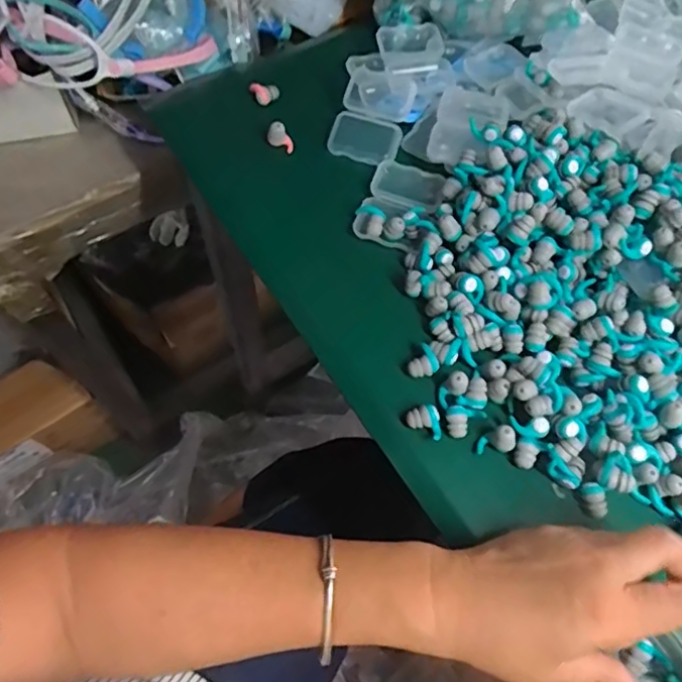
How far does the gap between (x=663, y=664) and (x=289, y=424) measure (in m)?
0.700

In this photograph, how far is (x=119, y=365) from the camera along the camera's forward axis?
1.013 m

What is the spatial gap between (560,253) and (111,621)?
0.342 m

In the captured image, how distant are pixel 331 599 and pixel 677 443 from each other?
230mm

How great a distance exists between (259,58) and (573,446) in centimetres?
42.7

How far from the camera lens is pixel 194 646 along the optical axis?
0.905 feet

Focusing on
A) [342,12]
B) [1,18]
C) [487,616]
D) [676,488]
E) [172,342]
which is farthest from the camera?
[172,342]

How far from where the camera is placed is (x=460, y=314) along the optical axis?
1.220 ft

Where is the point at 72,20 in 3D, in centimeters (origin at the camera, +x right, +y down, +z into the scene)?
(-23.2, -27.6, 49.1)

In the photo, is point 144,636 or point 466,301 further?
point 466,301

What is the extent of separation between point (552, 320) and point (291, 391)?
2.412 feet

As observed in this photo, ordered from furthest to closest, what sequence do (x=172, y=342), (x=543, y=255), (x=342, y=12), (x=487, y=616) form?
(x=172, y=342), (x=342, y=12), (x=543, y=255), (x=487, y=616)

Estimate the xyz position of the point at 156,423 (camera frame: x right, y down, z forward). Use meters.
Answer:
(-0.341, 0.153, 1.058)

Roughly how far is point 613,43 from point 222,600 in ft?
1.677

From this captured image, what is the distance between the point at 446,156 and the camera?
0.435 metres

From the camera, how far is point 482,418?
35.6 cm

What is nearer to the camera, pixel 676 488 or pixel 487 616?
pixel 487 616

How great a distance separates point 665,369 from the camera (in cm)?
35.4

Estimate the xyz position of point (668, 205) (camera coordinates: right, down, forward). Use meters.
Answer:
(0.212, -0.088, 0.369)

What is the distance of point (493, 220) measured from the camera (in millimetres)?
382

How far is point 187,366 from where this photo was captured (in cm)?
105.2

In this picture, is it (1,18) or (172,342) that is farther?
(172,342)

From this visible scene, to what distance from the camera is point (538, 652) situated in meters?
0.266
